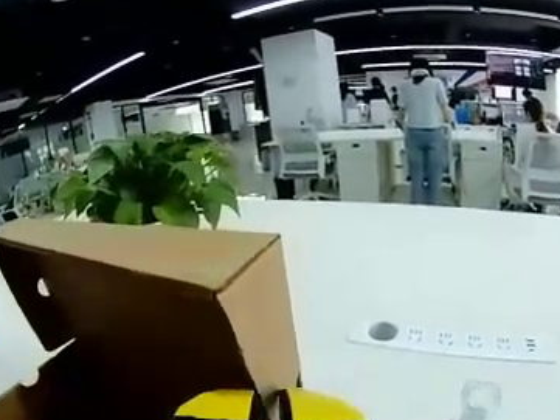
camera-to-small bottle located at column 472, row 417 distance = 0.5 feet
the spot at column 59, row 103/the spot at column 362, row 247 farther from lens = The spot at column 59, row 103
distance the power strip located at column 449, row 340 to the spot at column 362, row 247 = 1.1 feet
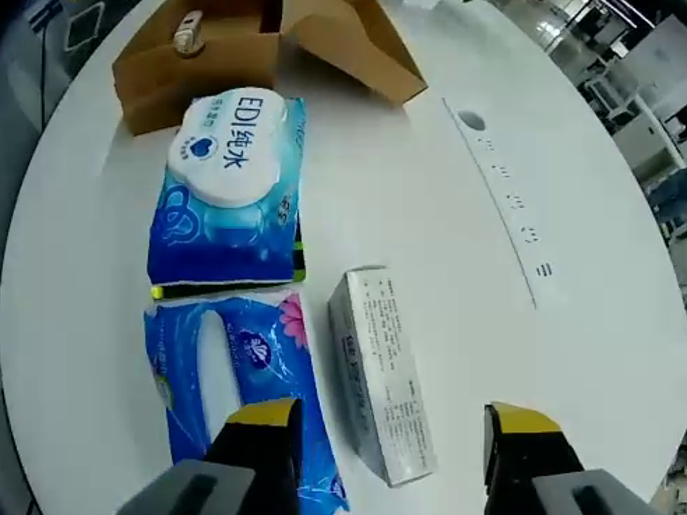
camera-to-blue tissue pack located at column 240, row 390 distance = 0.4 feet
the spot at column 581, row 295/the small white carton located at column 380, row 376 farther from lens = The spot at column 581, row 295
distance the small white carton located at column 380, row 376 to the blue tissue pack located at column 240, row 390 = 0.2 feet
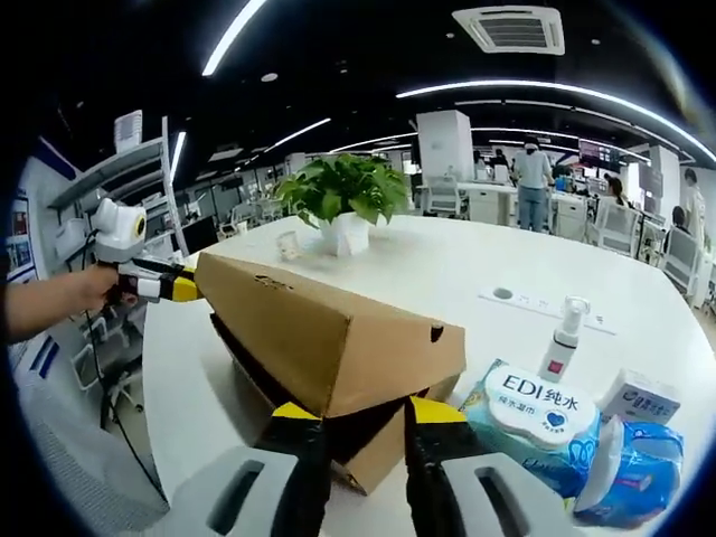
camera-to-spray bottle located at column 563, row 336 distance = 0.5 feet
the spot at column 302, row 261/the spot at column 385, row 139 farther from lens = The spot at column 385, row 139
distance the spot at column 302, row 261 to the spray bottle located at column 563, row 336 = 2.2 feet
